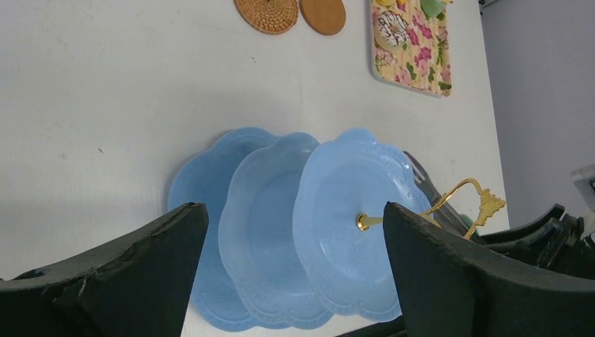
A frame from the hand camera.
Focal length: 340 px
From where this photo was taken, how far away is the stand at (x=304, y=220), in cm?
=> 25.0 cm, roughly.
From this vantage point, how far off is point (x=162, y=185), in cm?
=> About 39.5 cm from the camera.
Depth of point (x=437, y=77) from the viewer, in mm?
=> Its depth is about 686 mm.
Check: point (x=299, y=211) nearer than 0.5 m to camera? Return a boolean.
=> True
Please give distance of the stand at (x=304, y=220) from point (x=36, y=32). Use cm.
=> 34.3 cm
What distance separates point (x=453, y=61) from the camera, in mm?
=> I'd say 727 mm.
